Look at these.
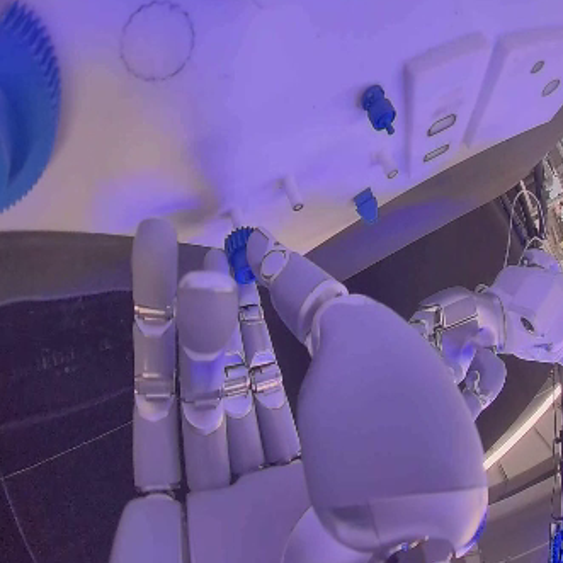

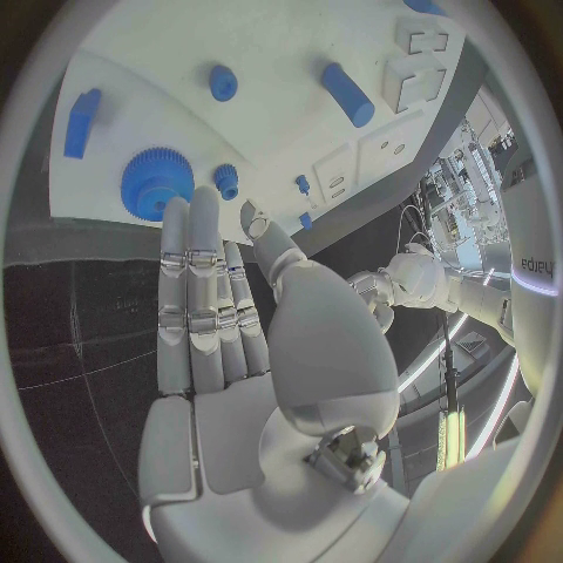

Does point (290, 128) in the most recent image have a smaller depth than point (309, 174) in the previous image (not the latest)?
Yes

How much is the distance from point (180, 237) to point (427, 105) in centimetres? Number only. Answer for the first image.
17.2

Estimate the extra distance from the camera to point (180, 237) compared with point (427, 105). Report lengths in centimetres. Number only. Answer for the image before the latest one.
4.5

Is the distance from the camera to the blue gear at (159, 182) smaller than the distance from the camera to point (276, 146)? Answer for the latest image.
Yes

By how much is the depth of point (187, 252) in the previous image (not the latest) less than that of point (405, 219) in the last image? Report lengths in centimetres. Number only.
43.1

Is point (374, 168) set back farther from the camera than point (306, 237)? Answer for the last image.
No

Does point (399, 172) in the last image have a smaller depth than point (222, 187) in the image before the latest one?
No

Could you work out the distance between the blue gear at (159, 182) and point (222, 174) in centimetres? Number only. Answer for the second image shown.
5.7

